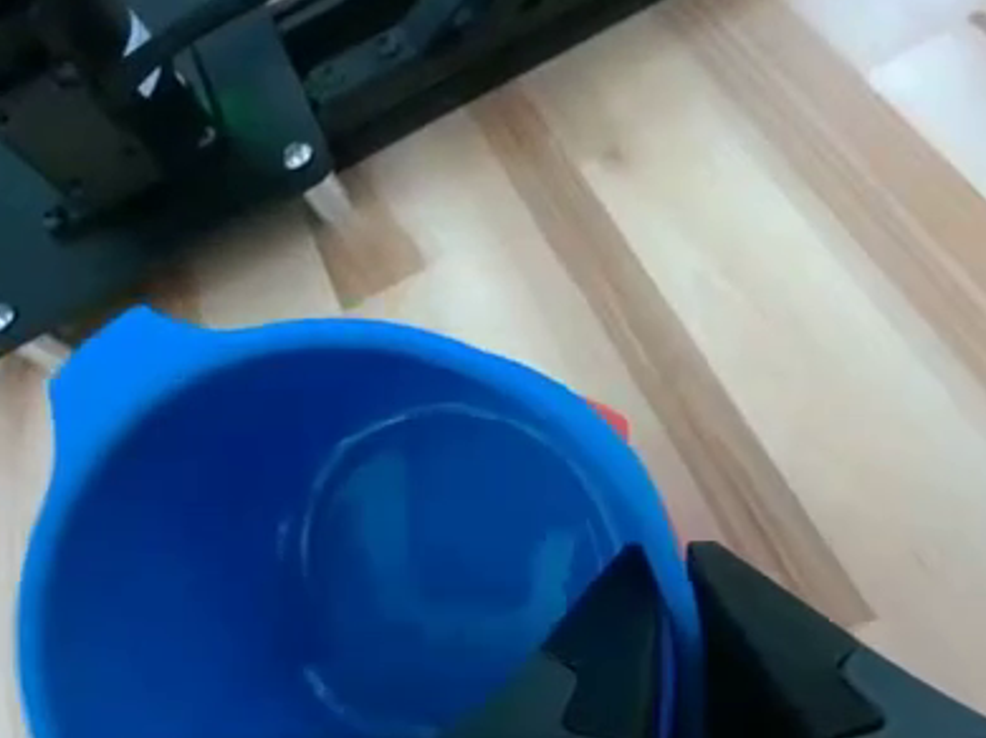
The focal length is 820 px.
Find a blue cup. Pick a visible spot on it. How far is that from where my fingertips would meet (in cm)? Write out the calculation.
Where the fingertips would meet: pixel (670, 582), depth ≈ 11.0 cm
Blue cup: pixel (347, 501), depth ≈ 13.2 cm
Forward = object depth − fingertip depth = 13.2 − 11.0 = 2.2 cm
Right of the fingertips ≈ -5.0 cm
Down from the fingertips ≈ -0.9 cm
Straight-line distance = √(forward² + right² + down²) = √(2.2² + (-5.0)² + (-0.9)²) = 5.5 cm
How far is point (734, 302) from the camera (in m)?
0.23
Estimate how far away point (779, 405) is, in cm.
21.1
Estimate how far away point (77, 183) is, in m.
0.25
